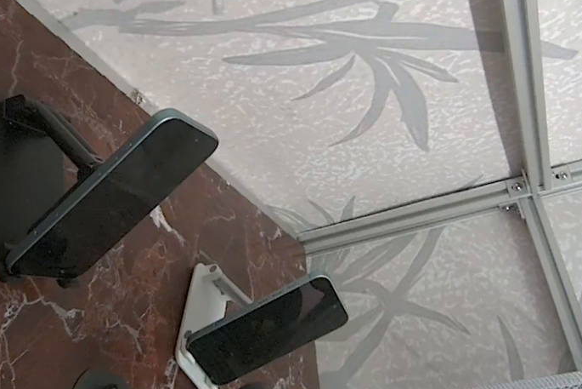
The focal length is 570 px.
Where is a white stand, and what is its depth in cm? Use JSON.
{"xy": [212, 289], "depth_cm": 62.1}
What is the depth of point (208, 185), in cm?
70.3
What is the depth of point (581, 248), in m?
0.833
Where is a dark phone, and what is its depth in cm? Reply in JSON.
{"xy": [291, 317], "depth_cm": 53.5}
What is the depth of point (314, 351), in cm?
87.3
